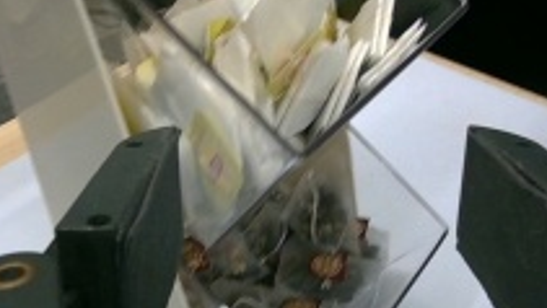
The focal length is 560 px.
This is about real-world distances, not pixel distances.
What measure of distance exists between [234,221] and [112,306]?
12.7cm

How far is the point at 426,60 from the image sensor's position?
57.8 cm

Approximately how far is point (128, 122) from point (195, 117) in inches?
1.13

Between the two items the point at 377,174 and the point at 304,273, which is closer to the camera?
the point at 304,273

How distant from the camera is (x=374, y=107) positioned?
1.695 ft

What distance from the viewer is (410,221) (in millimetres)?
307

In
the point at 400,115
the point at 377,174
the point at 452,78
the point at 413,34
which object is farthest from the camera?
the point at 452,78

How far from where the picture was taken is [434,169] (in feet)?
1.49

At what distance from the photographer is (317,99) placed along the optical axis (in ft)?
0.69

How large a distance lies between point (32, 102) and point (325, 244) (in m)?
0.17

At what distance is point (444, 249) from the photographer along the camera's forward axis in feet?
1.29

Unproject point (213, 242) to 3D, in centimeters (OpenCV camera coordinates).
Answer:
(-2.3, 3.4, 21.9)

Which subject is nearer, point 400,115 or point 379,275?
point 379,275

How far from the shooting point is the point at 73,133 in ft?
0.73

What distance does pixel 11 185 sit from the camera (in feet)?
1.41

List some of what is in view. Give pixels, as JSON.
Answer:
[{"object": "dispenser", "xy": [156, 11]}]

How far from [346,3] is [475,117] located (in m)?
0.28

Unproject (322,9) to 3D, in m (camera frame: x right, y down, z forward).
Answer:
(0.017, -0.051, 0.195)
